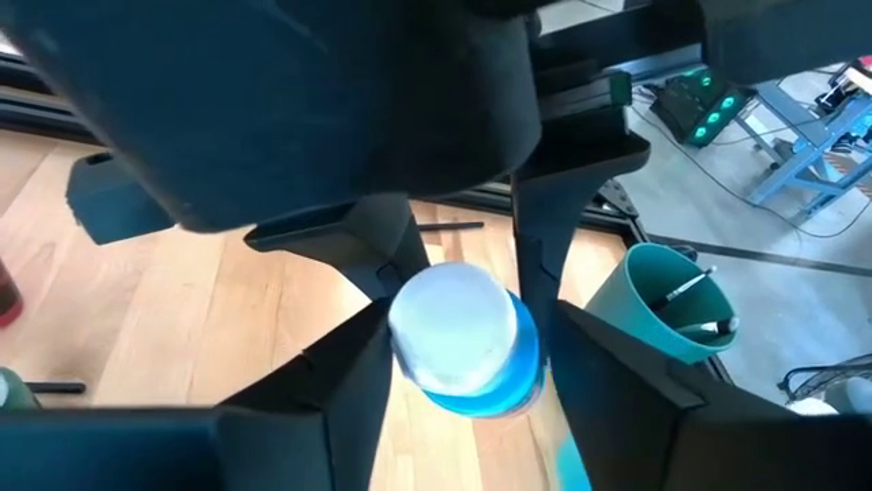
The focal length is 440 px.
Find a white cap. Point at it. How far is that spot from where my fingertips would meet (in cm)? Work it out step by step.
Where the fingertips would meet: at (476, 317), depth: about 10.9 cm
White cap: at (453, 318), depth: about 8.9 cm
Forward = object depth - fingertip depth = 8.9 - 10.9 = -2.0 cm
Right of the fingertips: about -0.7 cm
Down from the fingertips: about -0.3 cm
Total distance = sqrt(forward^2 + right^2 + down^2) = sqrt((-2.0)^2 + (-0.7)^2 + (-0.3)^2) = 2.1 cm
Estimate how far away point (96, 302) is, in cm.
28.5
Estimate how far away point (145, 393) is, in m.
0.26
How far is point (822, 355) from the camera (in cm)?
194.9
